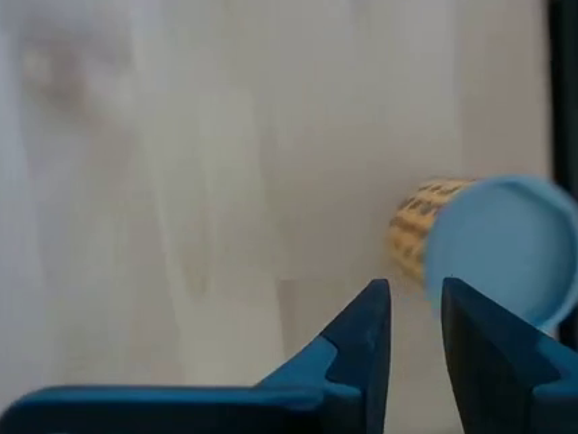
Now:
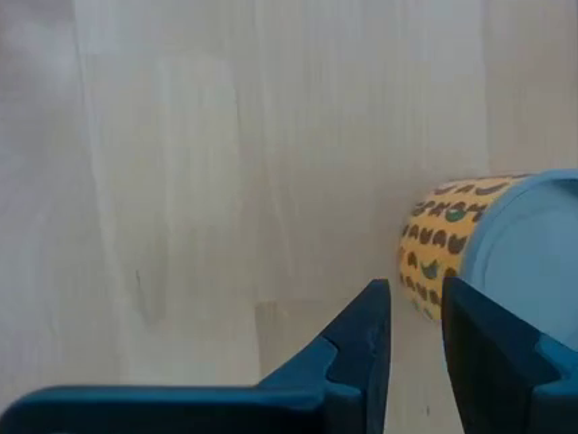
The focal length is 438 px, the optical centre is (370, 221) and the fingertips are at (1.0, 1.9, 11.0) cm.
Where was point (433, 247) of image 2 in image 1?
[409, 235]
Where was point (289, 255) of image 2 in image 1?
[301, 242]
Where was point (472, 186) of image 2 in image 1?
[440, 187]
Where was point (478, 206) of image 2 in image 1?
[438, 205]
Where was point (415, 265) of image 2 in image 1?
[399, 248]
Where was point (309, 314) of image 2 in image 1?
[319, 289]
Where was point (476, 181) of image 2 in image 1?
[445, 181]
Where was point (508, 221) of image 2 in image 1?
[461, 218]
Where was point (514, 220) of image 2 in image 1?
[466, 217]
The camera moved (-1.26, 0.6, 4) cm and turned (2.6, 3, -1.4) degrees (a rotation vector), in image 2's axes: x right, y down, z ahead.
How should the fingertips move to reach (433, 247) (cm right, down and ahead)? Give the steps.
Match in image 1: (409, 235)
Lens distortion: small
With the camera's turn undone = (409, 235) rotated by (-2.6, -3, 1.4) degrees = (385, 256)
Parallax in x = 385 - 433 = -48 px
Pixels from centre = 385 - 370 = 15 px
Depth = (focal length · move right - pixels from centre · move ahead) / parallax = (438 · (-1.26) - 15 · 4) / (-48) = (-551.88 - 60) / (-48) = -611.88 / (-48) = 12.7 cm
Right of the camera = (x - centre x) · depth / focal length = (433 - 370) · 12.7 / 438 = 1.8 cm
Down from the camera = (y - centre y) · depth / focal length = (247 - 221) · 12.7 / 438 = 0.8 cm
From the fingertips = (right, down, depth) - fingertips = (1.8, 0.8, 12.7) - (1.0, 1.9, 11.0) = (0.8, -1.1, 1.7) cm
Between the fingers? no
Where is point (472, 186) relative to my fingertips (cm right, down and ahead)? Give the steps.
Match in image 1: (440, 187)
Lens distortion: small
With the camera's turn undone = (440, 187) rotated by (-2.6, -3, 1.4) degrees = (417, 209)
Parallax in x = 417 - 472 = -55 px
Pixels from centre = 417 - 370 = 47 px
Depth = (focal length · move right - pixels from centre · move ahead) / parallax = (438 · (-1.26) - 47 · 4) / (-55) = (-551.88 - 188) / (-55) = -739.88 / (-55) = 13.5 cm
Right of the camera = (x - centre x) · depth / focal length = (472 - 370) · 13.5 / 438 = 3.1 cm
Down from the camera = (y - centre y) · depth / focal length = (186 - 221) · 13.5 / 438 = -1.1 cm
From the fingertips = (right, down, depth) - fingertips = (3.1, -1.1, 13.5) - (1.0, 1.9, 11.0) = (2.1, -3.0, 2.5) cm
Between the fingers? no
